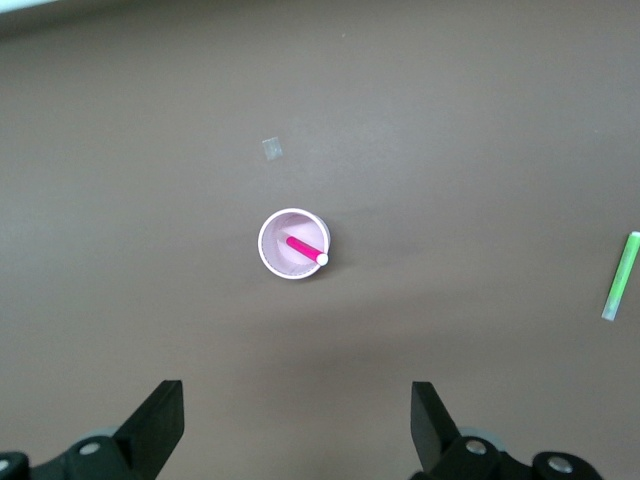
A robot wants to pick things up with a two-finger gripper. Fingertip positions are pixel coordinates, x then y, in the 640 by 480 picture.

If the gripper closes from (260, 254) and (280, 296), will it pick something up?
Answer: No

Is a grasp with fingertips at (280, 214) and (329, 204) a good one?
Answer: No

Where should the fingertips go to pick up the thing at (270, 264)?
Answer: [[304, 223], [311, 202]]

